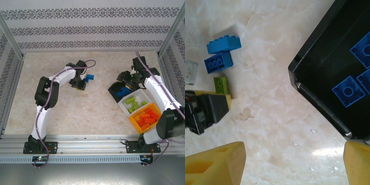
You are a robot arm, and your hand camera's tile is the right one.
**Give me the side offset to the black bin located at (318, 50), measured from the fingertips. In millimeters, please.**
Right 29mm

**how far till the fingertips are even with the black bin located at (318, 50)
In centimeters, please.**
Approximately 12.0cm

